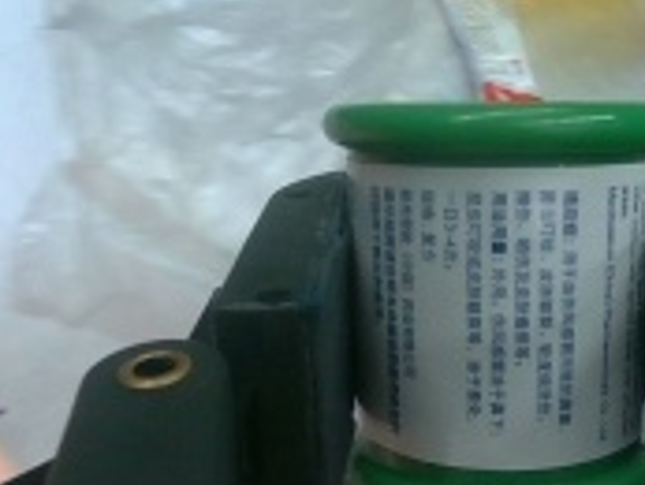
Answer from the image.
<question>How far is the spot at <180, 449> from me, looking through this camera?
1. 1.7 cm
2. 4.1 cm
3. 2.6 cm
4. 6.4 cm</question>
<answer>4</answer>
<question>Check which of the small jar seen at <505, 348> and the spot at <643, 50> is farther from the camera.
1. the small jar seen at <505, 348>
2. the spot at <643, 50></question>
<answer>2</answer>
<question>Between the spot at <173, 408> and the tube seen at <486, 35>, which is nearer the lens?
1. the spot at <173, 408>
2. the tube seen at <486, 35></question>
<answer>1</answer>
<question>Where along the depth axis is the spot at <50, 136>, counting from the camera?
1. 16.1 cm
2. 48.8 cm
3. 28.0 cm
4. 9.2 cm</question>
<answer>3</answer>
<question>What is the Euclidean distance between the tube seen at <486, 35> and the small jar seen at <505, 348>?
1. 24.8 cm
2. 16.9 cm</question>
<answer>1</answer>
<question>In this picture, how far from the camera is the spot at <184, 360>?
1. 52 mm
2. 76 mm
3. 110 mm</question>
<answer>2</answer>
